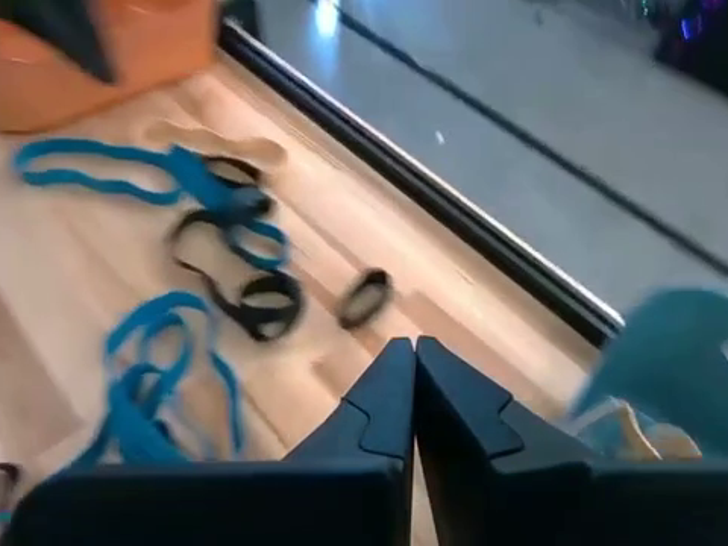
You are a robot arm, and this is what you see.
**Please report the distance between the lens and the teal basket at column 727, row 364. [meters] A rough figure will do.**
Approximately 0.3m.

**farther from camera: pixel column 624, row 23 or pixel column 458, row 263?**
Pixel column 624, row 23 is further away.

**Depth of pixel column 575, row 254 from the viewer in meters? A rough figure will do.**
The camera is 1.6m from pixel column 575, row 254.

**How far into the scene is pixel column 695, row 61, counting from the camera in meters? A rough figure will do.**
Pixel column 695, row 61 sits about 2.3m away.

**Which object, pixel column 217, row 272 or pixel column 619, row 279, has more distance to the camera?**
Pixel column 619, row 279 is further away.

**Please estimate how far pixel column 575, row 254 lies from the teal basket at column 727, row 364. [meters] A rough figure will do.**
~1.4m

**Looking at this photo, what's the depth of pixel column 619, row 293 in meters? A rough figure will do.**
Estimated at 1.5m.

